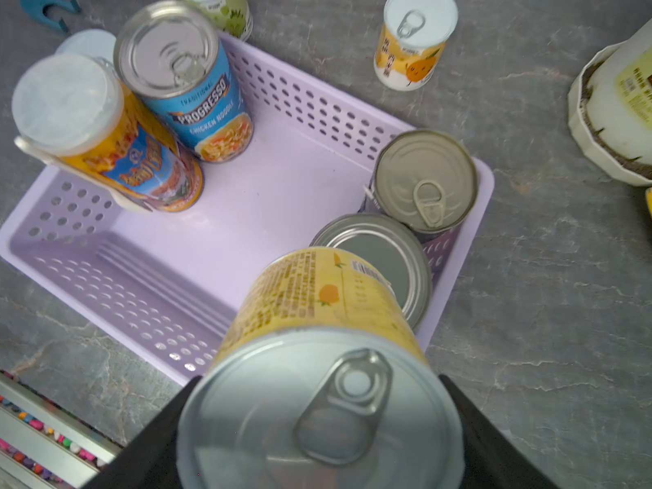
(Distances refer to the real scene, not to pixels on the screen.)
- Calculate the distance from the spot at pixel (534, 259) to the spot at pixel (251, 223).
- 0.305 m
- I need to know which of the spot at pixel (82, 463) and the spot at pixel (399, 261) is farther from the camera.
- The spot at pixel (82, 463)
- As seen in the photo, which lies farther from the camera: the spot at pixel (88, 67) or the spot at pixel (327, 30)?
- The spot at pixel (327, 30)
- Range to the spot at pixel (251, 223)?
- 0.298 m
